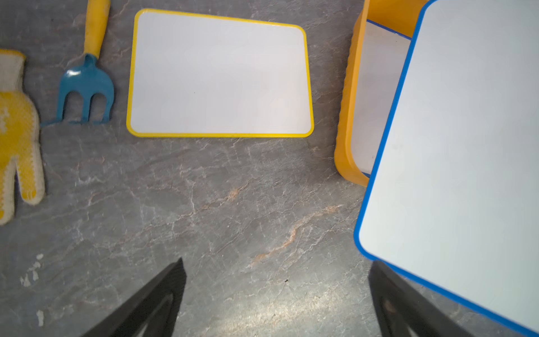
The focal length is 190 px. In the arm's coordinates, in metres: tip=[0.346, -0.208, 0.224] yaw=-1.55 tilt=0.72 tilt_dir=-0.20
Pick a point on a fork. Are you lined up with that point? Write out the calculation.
Fork: pixel (86, 84)
Spot straight below the gripper: (247, 232)
Gap right in the image ≈ -0.245 m
Gap up in the image ≈ 0.203 m
Image right, in the arm's axes = (cos(yaw), sin(yaw)) = (cos(-1.55), sin(-1.55)) = (0.021, -1.000)
Image up, in the arm's axes = (-sin(yaw), cos(yaw)) = (1.000, 0.021)
Move = gap right * image right + gap up * image up = -0.245 * (0.021, -1.000) + 0.203 * (1.000, 0.021) = (0.198, 0.249) m
Target = tip + move = (0.346, -0.208) + (0.198, 0.249) = (0.544, 0.041) m
Length of the move = sqrt(0.198^2 + 0.249^2) = 0.318 m
Lined up (within 0.02 m)? 0.318 >= 0.02, so no
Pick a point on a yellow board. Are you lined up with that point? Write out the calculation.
Yellow board: pixel (221, 76)
Spot straight below the gripper: (247, 232)
Gap right in the image ≈ -0.051 m
Gap up in the image ≈ 0.243 m
Image right, in the arm's axes = (cos(yaw), sin(yaw)) = (cos(-1.55), sin(-1.55)) = (0.021, -1.000)
Image up, in the arm's axes = (-sin(yaw), cos(yaw)) = (1.000, 0.021)
Move = gap right * image right + gap up * image up = -0.051 * (0.021, -1.000) + 0.243 * (1.000, 0.021) = (0.242, 0.056) m
Target = tip + move = (0.346, -0.208) + (0.242, 0.056) = (0.588, -0.152) m
Length of the move = sqrt(0.242^2 + 0.056^2) = 0.248 m
Lined up (within 0.02 m)? 0.248 >= 0.02, so no
